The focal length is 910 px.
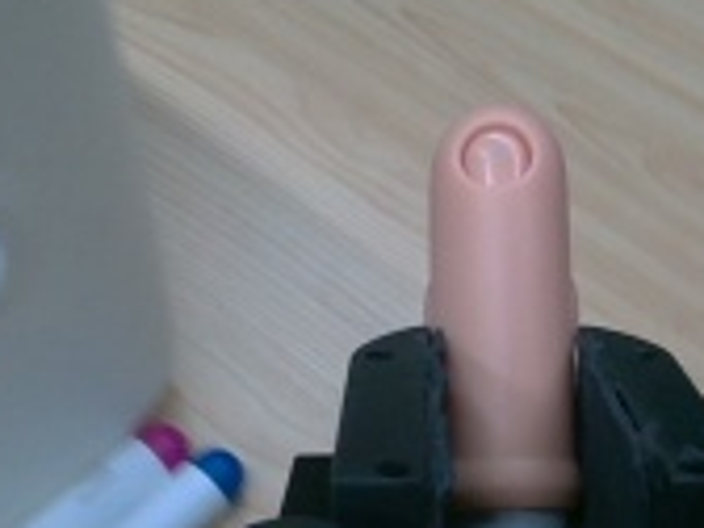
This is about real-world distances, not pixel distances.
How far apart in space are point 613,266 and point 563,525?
194 mm

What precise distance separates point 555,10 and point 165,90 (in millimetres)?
155

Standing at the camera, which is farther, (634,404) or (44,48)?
(44,48)

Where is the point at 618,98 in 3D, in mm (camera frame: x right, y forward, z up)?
(98, 332, 60)

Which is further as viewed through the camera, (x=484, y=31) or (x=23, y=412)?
(x=484, y=31)

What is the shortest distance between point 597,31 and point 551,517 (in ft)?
0.970

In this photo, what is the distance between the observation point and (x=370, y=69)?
1.113 feet

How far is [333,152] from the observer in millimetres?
311

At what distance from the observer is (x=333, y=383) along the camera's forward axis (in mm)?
253

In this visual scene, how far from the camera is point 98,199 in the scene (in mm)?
170

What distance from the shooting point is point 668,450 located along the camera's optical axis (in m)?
0.076

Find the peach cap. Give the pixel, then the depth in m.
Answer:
[500, 224], 0.111 m

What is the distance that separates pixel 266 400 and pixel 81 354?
6.9 centimetres

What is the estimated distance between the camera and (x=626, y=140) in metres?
0.318

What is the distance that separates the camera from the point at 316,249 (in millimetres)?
284

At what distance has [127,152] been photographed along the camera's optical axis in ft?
0.577

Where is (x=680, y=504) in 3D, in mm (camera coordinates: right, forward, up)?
(27, 71, -20)

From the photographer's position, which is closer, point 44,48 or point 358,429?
point 358,429
